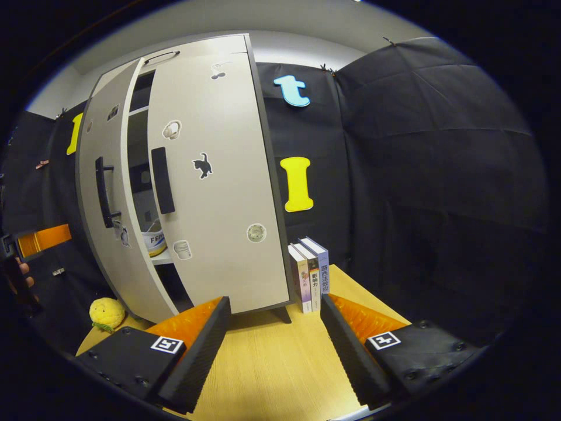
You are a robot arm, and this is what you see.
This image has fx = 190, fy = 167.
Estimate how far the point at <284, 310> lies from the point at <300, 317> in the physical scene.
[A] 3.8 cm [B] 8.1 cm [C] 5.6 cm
[B] 8.1 cm
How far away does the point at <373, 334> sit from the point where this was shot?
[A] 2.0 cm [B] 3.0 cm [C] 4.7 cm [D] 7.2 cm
[D] 7.2 cm
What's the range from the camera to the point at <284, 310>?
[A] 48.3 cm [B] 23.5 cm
[A] 48.3 cm
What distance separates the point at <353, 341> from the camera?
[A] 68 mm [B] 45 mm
[A] 68 mm
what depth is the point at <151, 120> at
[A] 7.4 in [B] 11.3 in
[B] 11.3 in
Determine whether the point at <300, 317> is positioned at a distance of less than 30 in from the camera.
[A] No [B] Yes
[B] Yes
